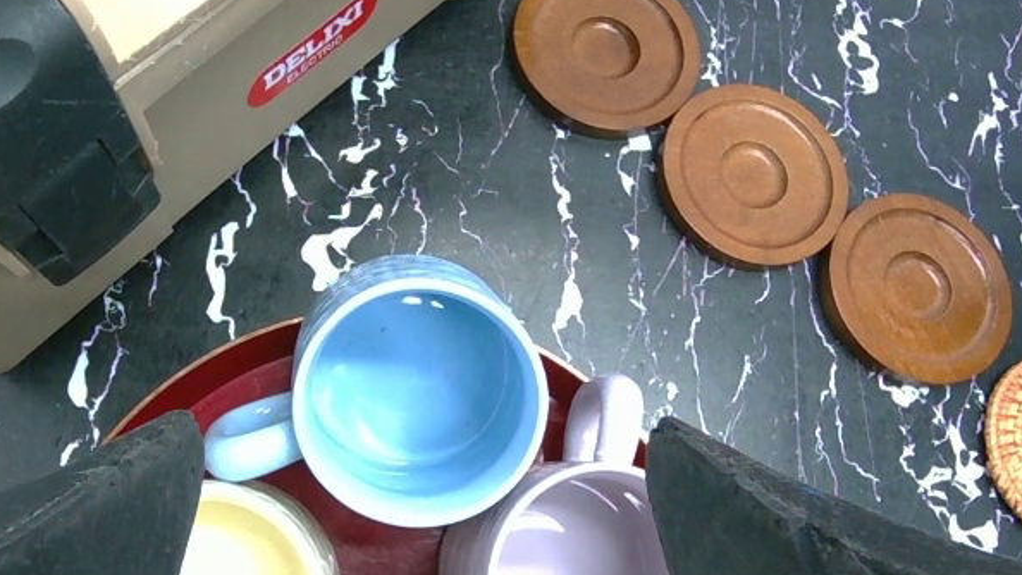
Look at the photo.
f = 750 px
- From this photo, how wide is the light blue mug at (x=408, y=417)?
[a] 27.8 cm
[b] 9.1 cm
[c] 15.9 cm
- b
- The light blue mug at (x=408, y=417) is how far from the mauve mug at (x=551, y=572)?
[a] 20.8 cm
[b] 2.0 cm
[c] 4.3 cm
[d] 9.5 cm
- d
- Depth to the light blue mug at (x=408, y=417), please.
[a] 48.3 cm
[b] 33.0 cm
- b
- From the camera, how far is the mauve mug at (x=551, y=572)?
[a] 61.2 cm
[b] 205.9 cm
[c] 112.2 cm
[d] 33.3 cm
- d
